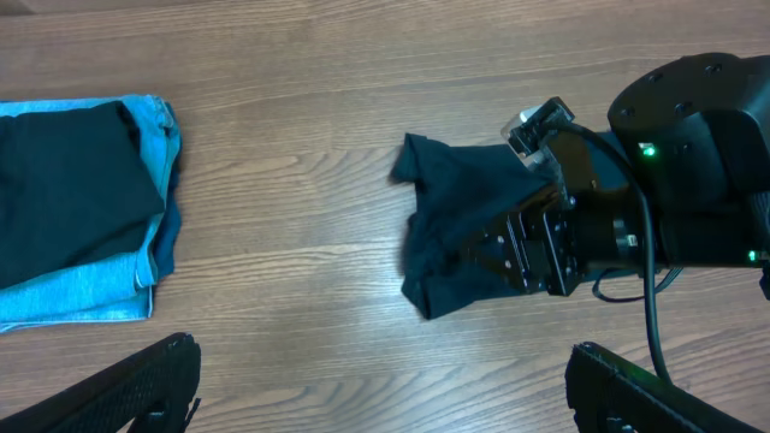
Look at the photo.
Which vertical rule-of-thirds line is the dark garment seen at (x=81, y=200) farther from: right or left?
right
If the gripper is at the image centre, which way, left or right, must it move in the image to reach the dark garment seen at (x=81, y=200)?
left
